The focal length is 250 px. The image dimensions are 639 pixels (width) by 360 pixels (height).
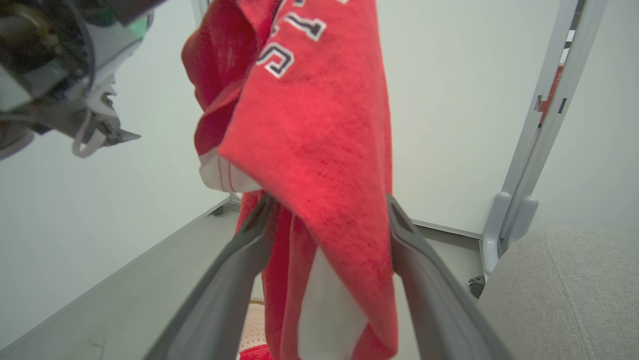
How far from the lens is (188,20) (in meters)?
0.701

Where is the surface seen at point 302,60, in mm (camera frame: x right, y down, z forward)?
(-5, -36, 73)

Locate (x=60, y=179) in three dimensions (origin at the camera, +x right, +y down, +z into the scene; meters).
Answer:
(-0.570, -0.001, 0.518)

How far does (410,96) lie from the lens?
0.676 metres

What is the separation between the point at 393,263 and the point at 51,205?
746 mm

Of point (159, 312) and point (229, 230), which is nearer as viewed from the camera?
point (159, 312)

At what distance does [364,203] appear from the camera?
7.8 centimetres

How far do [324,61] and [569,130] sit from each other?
0.765 meters

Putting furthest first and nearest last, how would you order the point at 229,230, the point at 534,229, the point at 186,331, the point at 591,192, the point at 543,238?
the point at 229,230
the point at 534,229
the point at 591,192
the point at 543,238
the point at 186,331

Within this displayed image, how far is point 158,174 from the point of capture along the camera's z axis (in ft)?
2.344

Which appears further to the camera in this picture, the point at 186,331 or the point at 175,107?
the point at 175,107

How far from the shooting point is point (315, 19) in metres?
0.072

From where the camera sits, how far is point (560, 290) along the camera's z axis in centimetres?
29.2

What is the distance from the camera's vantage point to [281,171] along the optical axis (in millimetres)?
73

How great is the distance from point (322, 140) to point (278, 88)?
0.79 inches

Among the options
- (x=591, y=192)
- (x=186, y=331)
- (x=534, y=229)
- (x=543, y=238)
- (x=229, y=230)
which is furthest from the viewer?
(x=229, y=230)

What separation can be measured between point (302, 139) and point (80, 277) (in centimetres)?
81.4

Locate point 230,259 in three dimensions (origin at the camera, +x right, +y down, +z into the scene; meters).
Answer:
(-0.027, 0.024, 0.075)

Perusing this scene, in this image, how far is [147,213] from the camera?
709 mm

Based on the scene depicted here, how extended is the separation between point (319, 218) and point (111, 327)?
2.740ft

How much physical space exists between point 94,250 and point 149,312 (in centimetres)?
21.4

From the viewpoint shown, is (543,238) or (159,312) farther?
(159,312)

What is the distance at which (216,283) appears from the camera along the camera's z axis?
0.219 feet
